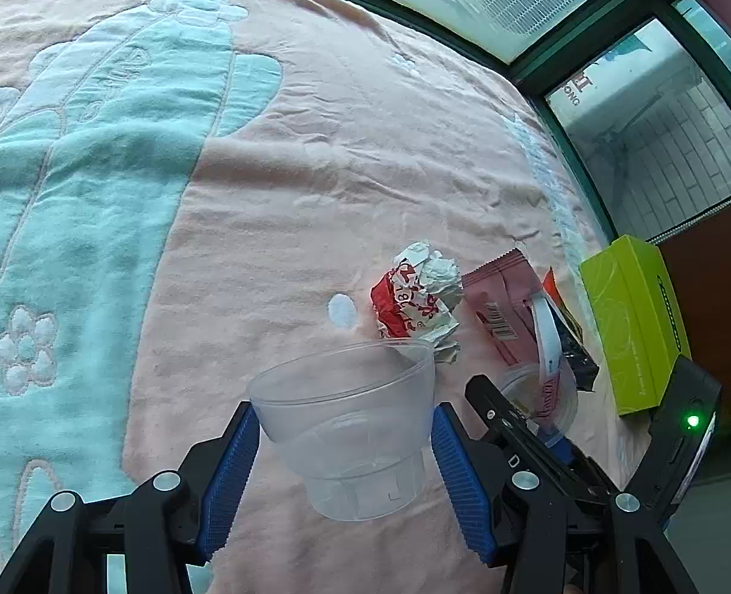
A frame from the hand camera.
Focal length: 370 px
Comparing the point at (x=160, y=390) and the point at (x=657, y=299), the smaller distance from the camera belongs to the point at (x=160, y=390).
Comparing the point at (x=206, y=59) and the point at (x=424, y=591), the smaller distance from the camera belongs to the point at (x=424, y=591).
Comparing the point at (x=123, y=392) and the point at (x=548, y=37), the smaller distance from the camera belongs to the point at (x=123, y=392).
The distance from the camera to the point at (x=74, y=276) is 13.7 cm.
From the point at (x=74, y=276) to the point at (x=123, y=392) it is 6.2 cm.
